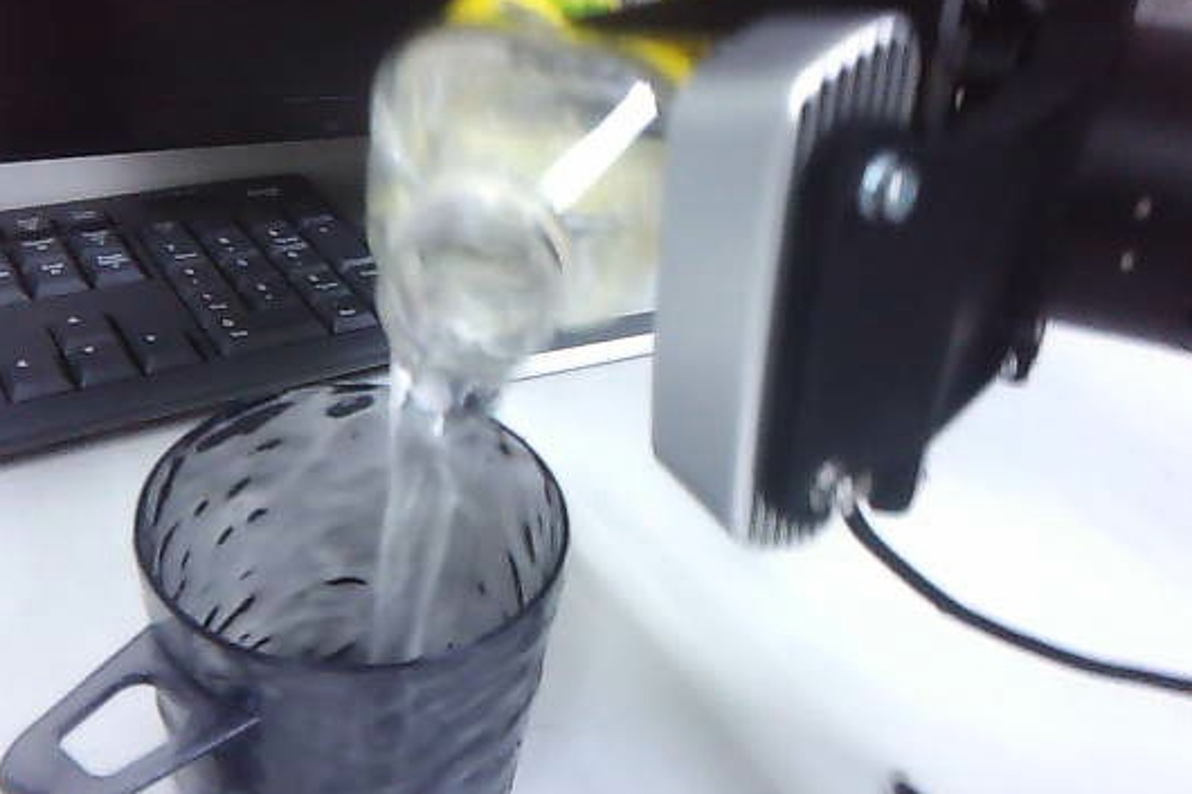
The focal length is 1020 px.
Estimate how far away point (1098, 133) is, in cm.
16.5
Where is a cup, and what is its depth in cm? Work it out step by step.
Location: (342, 788)
Edge pixels: (134, 639), (518, 745)
Size in pixels = sqrt((518 - 134)**2 + (745 - 639)**2) = 398 px
Actual size ~ 7.2 cm
Distance = focal length * actual size / size in pixels = 1020 * 7.2 / 398 = 18.5 cm
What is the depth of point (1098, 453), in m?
0.417
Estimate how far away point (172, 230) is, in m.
0.387
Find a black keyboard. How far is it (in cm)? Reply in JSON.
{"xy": [23, 329], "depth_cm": 32.6}
